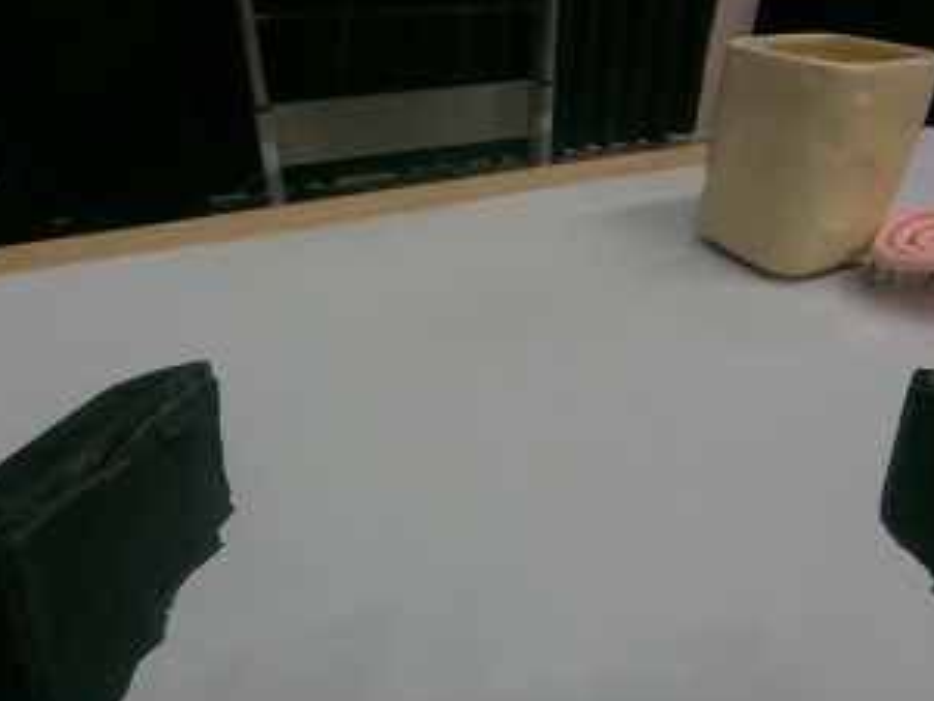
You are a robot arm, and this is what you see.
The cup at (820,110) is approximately 9.7 centimeters in width.
